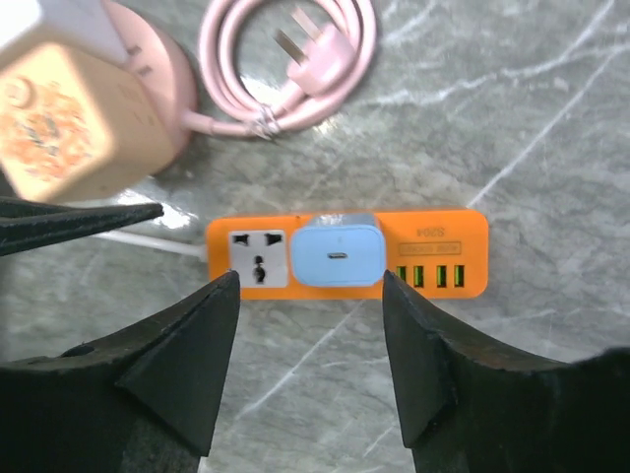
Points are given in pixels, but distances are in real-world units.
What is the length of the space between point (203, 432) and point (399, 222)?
0.466ft

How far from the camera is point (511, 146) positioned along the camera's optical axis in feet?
0.744

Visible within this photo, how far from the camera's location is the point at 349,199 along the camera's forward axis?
0.797 feet

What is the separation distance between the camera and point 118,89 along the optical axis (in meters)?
0.187

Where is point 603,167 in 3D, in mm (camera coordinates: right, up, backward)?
(163, 39, -222)

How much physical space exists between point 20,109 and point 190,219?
0.110 metres

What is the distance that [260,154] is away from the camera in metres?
0.246

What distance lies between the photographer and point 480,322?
0.244 m

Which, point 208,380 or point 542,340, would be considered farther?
point 542,340

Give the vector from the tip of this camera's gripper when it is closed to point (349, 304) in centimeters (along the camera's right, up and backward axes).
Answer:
(2.3, -2.8, -10.4)

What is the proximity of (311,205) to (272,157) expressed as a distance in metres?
0.039

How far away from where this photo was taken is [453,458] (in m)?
0.071

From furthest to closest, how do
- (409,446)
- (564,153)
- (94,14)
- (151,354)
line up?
(564,153)
(94,14)
(409,446)
(151,354)

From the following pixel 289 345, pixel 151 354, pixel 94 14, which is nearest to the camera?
pixel 151 354

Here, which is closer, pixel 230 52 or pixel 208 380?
pixel 208 380

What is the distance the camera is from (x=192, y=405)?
0.099 metres

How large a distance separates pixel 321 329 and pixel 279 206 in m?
0.086

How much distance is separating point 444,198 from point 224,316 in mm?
159

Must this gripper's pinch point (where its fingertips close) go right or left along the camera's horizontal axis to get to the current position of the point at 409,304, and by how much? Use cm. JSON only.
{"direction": "right", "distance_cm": 3.0}

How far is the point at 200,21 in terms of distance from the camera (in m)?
0.239

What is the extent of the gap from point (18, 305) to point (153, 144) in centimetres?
19.5

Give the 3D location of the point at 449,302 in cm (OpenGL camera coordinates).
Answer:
(8.0, -4.3, -24.4)

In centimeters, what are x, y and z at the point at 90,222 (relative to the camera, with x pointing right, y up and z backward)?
(-7.0, 0.4, -11.6)

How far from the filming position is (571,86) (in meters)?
0.218

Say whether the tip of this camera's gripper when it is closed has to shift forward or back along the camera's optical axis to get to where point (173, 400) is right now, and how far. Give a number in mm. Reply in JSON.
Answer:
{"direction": "back", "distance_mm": 62}

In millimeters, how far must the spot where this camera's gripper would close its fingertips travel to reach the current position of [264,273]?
81

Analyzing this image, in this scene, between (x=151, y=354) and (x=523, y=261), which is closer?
(x=151, y=354)
